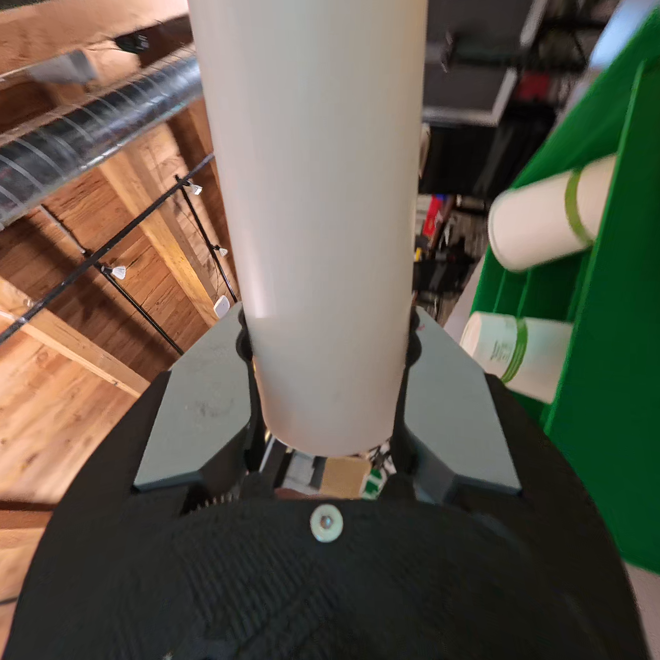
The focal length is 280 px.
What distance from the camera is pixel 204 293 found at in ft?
10.728

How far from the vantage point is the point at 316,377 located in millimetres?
100

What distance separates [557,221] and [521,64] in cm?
57.1

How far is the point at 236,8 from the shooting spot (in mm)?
63

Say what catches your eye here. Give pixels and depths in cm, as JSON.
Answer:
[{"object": "green bin", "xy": [614, 321], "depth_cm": 14.5}, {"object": "plain white bottle", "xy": [314, 200], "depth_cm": 7.6}]

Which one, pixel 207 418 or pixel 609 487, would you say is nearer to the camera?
pixel 207 418

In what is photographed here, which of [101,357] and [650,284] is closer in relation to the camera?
[650,284]

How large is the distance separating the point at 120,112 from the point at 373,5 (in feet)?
7.208

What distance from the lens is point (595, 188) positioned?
223 mm

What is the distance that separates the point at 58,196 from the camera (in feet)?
6.557

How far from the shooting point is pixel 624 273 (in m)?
0.145

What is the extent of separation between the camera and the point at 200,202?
3.314 m

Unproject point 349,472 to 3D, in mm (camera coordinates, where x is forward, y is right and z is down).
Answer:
(1447, 100, 744)

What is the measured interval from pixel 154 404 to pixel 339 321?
5.9cm

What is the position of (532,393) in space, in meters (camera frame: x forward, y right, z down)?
(0.259, 0.190, 0.060)

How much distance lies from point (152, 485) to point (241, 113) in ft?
0.300

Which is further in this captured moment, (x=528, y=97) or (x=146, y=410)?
(x=528, y=97)

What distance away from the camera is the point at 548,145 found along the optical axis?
9.75 inches
